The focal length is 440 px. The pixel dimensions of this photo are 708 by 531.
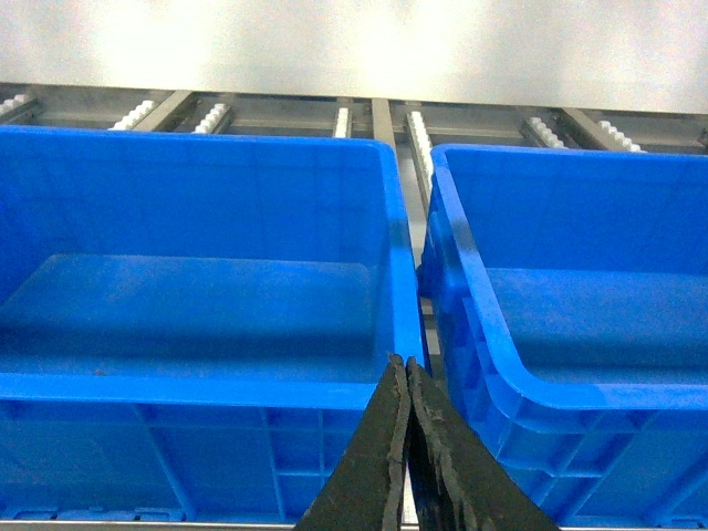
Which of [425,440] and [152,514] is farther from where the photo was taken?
[152,514]

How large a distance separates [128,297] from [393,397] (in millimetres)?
484

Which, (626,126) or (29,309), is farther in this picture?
(626,126)

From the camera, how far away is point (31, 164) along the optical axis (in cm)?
46.3

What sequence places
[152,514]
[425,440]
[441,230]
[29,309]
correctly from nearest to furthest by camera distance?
1. [425,440]
2. [152,514]
3. [441,230]
4. [29,309]

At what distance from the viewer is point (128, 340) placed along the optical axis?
0.451 m

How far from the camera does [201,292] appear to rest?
1.644 ft

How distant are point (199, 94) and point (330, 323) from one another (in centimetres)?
77.6

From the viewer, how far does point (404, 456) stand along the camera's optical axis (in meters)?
0.075

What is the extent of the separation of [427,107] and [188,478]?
93.2 centimetres

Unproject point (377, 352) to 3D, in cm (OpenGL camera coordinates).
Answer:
(1.5, -6.9, -40.6)

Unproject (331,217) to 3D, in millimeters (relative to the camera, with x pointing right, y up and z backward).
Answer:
(-33, 67, -499)

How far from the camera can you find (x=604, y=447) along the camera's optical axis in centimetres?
24.8

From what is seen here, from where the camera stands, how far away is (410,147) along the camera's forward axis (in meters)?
0.933

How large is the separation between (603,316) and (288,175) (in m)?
0.383

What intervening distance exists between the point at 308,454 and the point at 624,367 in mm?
362

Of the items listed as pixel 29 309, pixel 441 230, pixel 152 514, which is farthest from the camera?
pixel 29 309

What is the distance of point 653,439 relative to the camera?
0.799 feet

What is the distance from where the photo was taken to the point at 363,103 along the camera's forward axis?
100.6 centimetres

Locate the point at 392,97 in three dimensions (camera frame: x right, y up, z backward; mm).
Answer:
(70, 406, -1004)

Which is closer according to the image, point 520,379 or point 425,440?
point 425,440

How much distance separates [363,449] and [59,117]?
1230 millimetres

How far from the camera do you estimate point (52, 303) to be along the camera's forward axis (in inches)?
18.89
